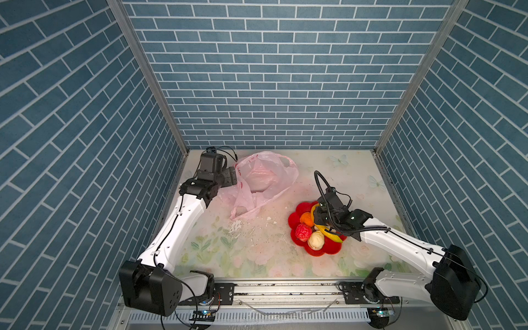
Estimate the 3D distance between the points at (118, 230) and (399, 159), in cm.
130.2
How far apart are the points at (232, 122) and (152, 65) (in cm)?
42.9
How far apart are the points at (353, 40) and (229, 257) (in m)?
1.017
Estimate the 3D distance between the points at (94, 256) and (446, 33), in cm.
146.3
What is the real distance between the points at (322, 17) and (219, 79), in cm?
49.3
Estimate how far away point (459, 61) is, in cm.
72.9
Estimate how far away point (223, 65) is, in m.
0.884
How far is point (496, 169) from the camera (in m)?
0.607
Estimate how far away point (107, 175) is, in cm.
68.1
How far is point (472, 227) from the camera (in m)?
0.678
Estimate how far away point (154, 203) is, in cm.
96.2
